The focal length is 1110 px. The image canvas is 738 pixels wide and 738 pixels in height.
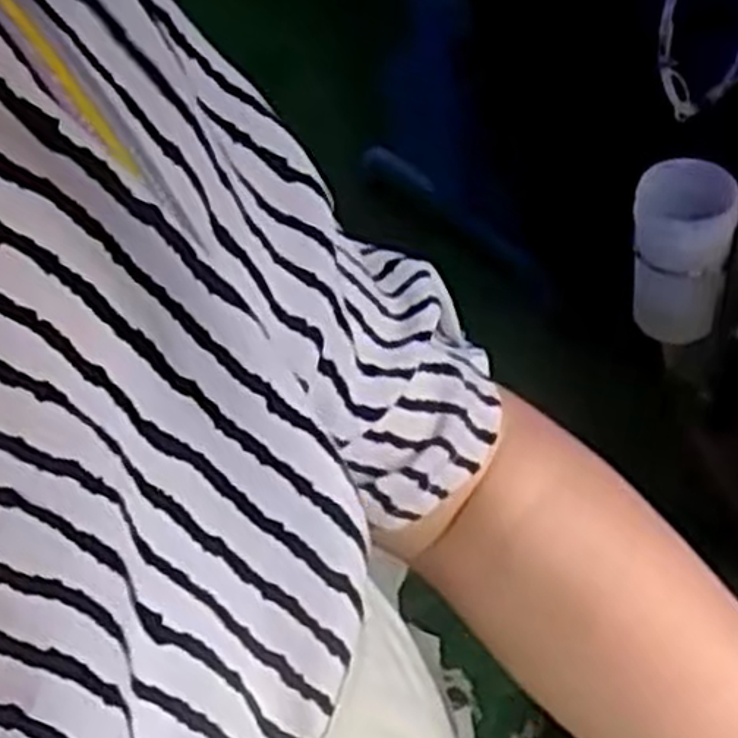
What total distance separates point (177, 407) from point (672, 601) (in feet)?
0.56

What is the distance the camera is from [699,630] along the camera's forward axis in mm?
327

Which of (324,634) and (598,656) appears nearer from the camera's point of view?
(324,634)

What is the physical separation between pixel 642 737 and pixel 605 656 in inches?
1.00

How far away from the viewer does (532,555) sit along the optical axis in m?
0.34

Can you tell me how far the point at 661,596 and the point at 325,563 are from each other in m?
0.12

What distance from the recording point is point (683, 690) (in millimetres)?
320

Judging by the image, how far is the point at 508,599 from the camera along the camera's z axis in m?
0.35

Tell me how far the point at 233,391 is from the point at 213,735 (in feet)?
0.24

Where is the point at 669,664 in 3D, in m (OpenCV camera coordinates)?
(0.088, 0.086, 0.322)

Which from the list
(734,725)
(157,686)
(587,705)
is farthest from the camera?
(587,705)

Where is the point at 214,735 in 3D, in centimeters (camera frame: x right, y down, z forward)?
(-3.3, 7.8, 24.1)

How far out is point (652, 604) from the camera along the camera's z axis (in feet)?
1.08

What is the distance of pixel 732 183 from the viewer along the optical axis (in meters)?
0.78

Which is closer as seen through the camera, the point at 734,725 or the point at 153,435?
the point at 153,435

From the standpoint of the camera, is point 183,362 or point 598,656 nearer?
point 183,362

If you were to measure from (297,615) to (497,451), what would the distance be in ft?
0.38

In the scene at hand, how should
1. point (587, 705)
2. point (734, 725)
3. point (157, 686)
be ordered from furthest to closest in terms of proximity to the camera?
point (587, 705)
point (734, 725)
point (157, 686)

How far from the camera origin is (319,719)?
10.17 inches

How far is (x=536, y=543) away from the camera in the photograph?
0.34 m

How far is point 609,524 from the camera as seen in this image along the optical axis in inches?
13.57

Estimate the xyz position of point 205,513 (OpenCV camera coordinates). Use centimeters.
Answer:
(-3.6, 3.2, 25.0)

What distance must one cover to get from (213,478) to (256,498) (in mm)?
11
